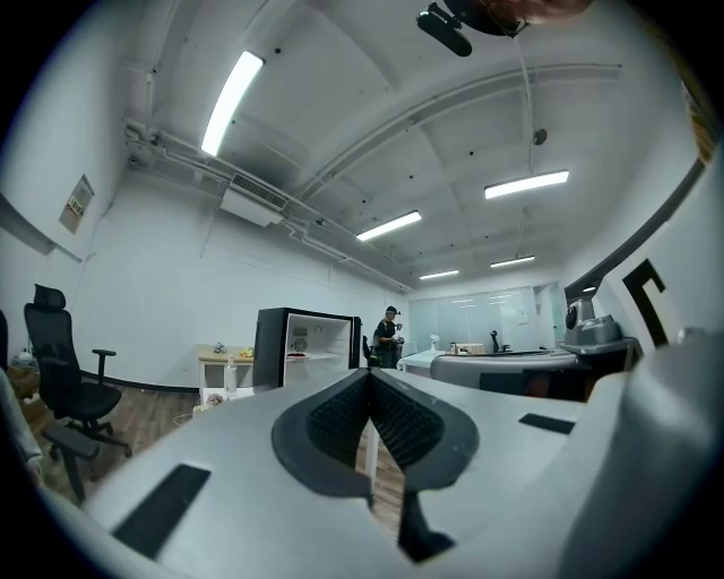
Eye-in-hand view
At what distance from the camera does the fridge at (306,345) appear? Approximately 87.4 centimeters.
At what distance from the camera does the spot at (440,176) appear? Approximately 234.9 centimeters.
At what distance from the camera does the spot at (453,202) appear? Approximately 291.6 centimeters.
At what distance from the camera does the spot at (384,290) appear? Approximately 519.4 centimeters.
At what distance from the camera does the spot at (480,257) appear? Approximately 492.5 centimeters.
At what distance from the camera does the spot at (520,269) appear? Approximately 410.1 centimeters.
